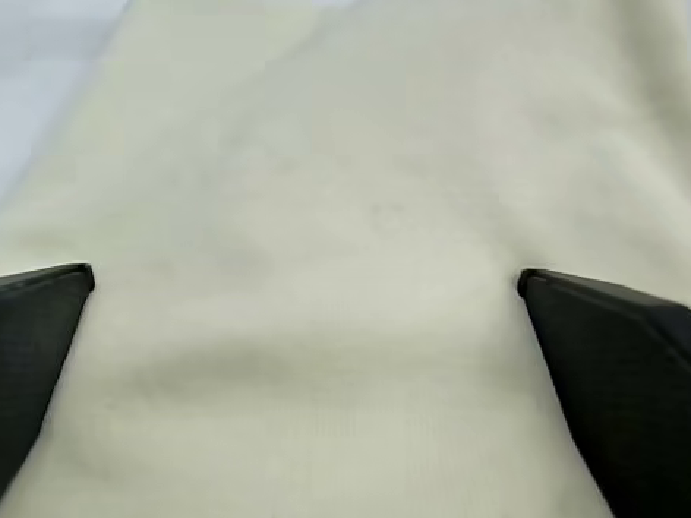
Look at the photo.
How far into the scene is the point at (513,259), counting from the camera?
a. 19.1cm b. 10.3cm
b.
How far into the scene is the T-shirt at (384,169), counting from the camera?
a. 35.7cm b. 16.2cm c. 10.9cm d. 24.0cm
c.
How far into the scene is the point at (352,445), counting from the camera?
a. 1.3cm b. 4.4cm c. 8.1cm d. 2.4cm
c.
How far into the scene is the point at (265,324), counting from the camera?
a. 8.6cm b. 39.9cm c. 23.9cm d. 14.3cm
a.
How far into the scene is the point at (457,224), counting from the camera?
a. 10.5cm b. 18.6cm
a.
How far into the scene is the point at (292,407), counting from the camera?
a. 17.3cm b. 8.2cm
b.
